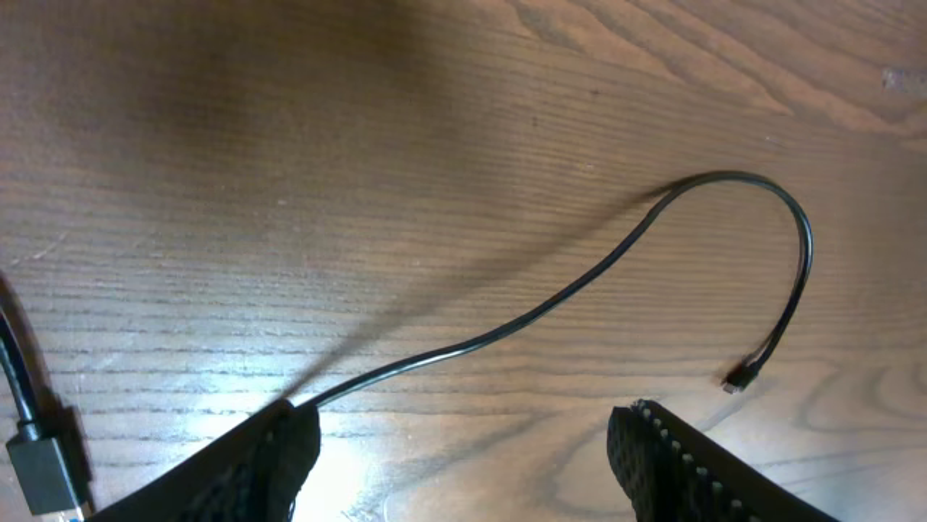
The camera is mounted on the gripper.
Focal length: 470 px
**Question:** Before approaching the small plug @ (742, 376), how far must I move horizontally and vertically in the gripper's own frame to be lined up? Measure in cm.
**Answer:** right by 18, down by 13

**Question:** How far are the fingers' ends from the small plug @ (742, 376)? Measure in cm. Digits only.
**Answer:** 28

